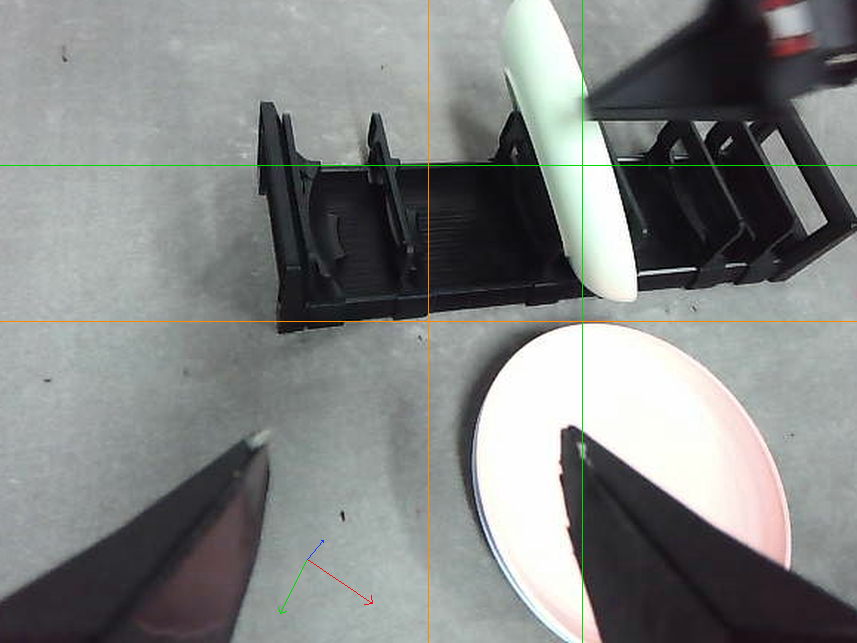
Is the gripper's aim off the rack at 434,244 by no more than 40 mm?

No.

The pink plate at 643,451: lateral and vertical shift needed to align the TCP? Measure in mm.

Right: 146 mm, down: 180 mm.

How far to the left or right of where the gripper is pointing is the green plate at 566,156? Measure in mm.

Right: 73 mm.

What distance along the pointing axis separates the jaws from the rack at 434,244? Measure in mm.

344 mm.

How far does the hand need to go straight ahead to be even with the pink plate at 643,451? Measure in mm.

266 mm.

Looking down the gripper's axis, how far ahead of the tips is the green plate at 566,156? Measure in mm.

225 mm.

